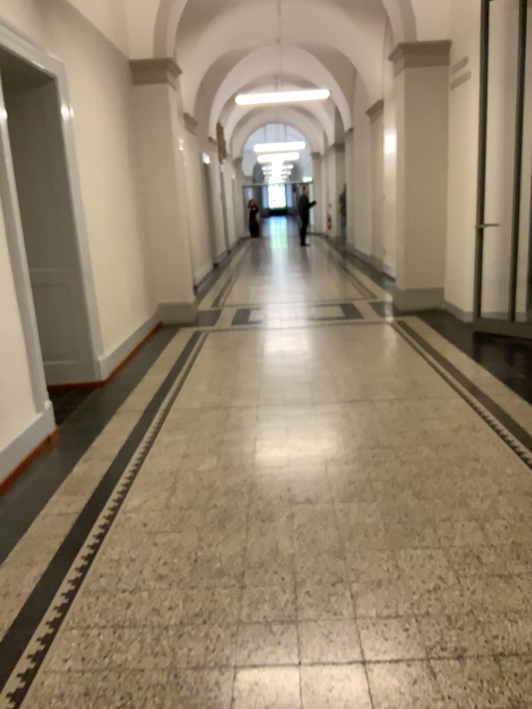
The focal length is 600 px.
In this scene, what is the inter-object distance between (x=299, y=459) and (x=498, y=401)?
1.56 metres

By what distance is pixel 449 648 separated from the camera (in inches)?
74.1

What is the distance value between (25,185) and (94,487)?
2573 millimetres

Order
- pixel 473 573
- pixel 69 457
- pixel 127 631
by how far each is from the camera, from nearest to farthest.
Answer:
pixel 127 631
pixel 473 573
pixel 69 457

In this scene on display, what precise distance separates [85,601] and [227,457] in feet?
4.30

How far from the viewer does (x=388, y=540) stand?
8.14 feet

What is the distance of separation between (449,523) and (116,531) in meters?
1.46

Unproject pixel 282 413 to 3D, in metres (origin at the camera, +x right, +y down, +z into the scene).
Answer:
(0.10, 0.41, 4.03)

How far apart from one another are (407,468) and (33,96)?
12.2 feet

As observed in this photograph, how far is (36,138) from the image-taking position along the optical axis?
445cm

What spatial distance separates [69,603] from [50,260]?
313cm

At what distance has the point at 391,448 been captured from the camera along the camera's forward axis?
3389 mm

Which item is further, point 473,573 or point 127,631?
point 473,573

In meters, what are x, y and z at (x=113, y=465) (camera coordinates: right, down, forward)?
(-0.86, 0.63, 3.34)

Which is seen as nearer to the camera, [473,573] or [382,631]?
[382,631]

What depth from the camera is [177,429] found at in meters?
3.83

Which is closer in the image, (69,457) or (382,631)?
(382,631)

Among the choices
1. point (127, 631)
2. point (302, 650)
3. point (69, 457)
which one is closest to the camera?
point (302, 650)

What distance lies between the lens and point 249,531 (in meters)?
2.60

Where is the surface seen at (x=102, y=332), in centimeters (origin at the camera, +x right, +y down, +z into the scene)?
(-137, -17, 499)

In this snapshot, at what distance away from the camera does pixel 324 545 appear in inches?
97.1

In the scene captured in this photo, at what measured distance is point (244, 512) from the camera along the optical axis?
9.09 ft

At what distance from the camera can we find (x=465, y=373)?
4656 millimetres
